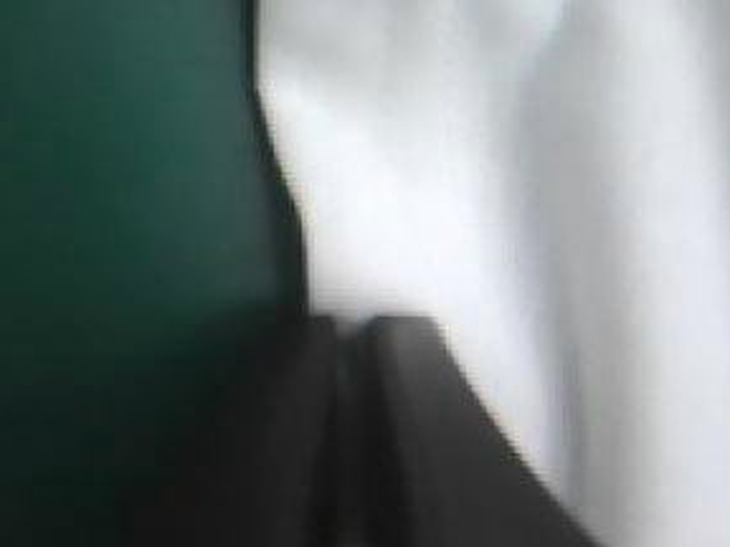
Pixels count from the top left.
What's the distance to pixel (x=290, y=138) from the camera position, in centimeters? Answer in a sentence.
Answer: Looking through the camera, pixel (x=290, y=138) is about 11.7 cm away.
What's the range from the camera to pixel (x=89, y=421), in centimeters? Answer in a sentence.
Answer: In this image, the depth of pixel (x=89, y=421) is roughly 11.8 cm.
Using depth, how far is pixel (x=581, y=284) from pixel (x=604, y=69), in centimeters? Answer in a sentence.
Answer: A straight line from pixel (x=581, y=284) to pixel (x=604, y=69) would be 2.2 cm long.
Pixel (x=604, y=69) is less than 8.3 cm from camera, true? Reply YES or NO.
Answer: NO
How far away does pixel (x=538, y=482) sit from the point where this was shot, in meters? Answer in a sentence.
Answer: The distance from the camera to pixel (x=538, y=482) is 0.091 m.
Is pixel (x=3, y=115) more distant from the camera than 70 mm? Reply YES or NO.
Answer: YES
